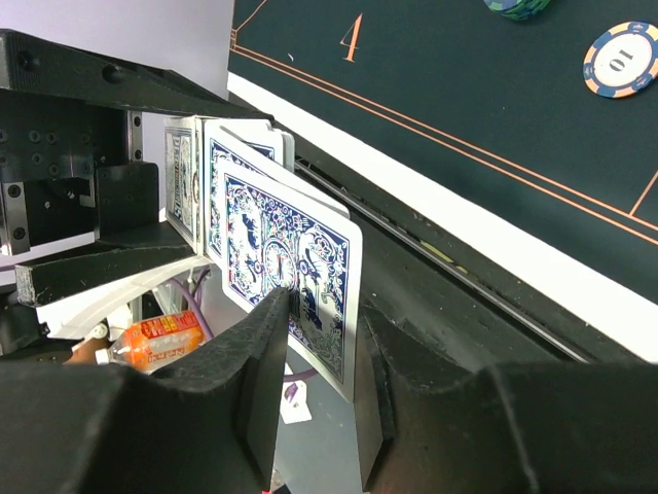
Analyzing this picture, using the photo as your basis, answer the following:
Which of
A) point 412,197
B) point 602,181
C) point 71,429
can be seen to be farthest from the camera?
point 412,197

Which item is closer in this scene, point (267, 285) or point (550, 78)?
point (267, 285)

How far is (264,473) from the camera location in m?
0.088

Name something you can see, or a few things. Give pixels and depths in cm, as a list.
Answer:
- outermost card [308, 262]: 13.7 cm

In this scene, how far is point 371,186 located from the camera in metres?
0.420

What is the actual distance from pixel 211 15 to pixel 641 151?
59.4cm

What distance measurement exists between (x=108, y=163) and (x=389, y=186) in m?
0.253

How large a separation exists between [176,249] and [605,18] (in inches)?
11.24

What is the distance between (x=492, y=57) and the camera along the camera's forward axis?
296mm

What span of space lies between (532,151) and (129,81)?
0.257 m

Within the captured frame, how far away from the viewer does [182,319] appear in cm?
84.8

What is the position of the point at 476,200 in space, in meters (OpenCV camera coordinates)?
(0.121, -0.037, 0.325)

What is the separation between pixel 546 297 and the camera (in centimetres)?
29.6

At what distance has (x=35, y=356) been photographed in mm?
434

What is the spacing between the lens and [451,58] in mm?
322

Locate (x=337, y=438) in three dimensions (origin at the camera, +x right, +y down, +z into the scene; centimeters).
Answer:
(1.5, 25.7, 53.6)

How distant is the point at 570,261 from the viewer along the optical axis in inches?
10.87

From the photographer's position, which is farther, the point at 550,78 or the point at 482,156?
the point at 482,156
